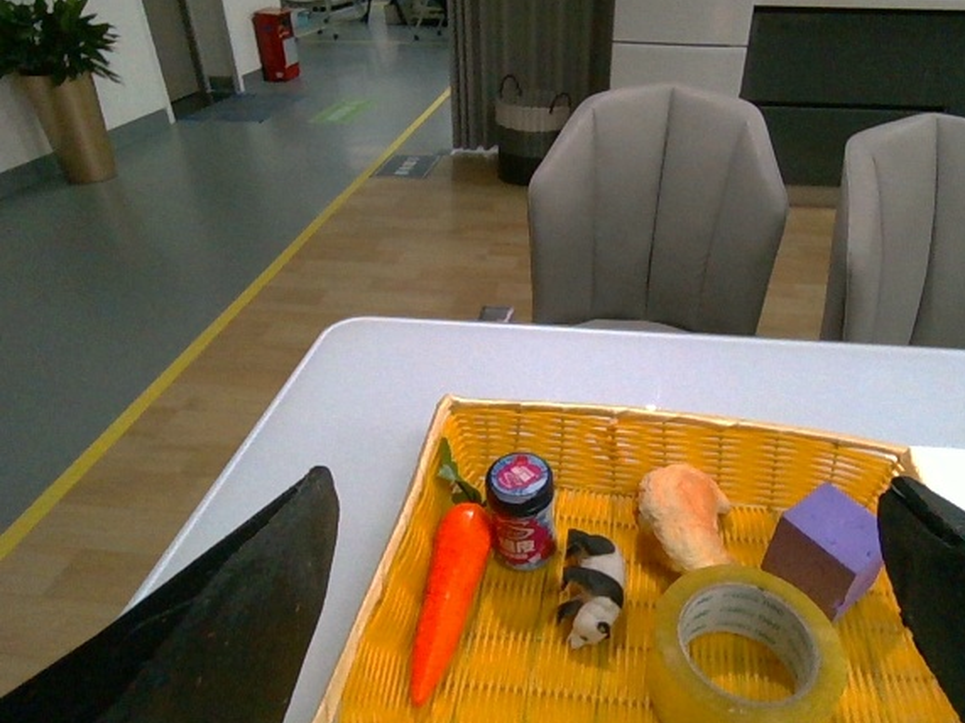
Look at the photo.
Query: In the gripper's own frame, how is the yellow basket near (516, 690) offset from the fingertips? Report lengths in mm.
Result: Move 23 millimetres left, 315 millimetres down and 176 millimetres forward.
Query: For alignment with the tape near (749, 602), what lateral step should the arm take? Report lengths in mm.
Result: Roughly 124 millimetres right for the tape near (749, 602).
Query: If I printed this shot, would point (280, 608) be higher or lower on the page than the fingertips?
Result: Point (280, 608) is lower in the shot.
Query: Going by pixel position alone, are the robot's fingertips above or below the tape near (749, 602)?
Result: The robot's fingertips appear above the tape near (749, 602) in the photo.
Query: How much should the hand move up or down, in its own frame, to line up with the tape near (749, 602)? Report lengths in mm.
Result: For the arm to point straight at the tape near (749, 602), its up/down shift in the end effector's frame is 279 millimetres down.
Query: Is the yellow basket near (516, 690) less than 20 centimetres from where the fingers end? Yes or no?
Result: No.
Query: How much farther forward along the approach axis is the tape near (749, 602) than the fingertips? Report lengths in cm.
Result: 21.1 centimetres.
